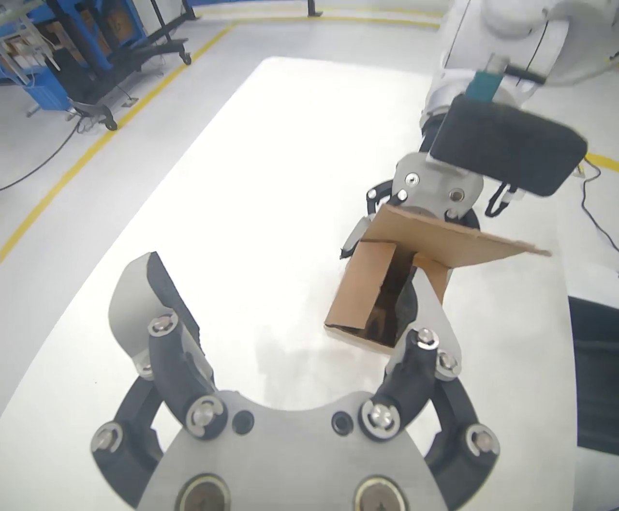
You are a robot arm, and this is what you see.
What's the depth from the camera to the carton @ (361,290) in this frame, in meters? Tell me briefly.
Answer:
0.176 m from the camera.
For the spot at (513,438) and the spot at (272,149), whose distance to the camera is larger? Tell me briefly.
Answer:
My answer is the spot at (272,149).
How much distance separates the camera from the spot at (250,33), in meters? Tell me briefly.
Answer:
It's about 2.216 m away.
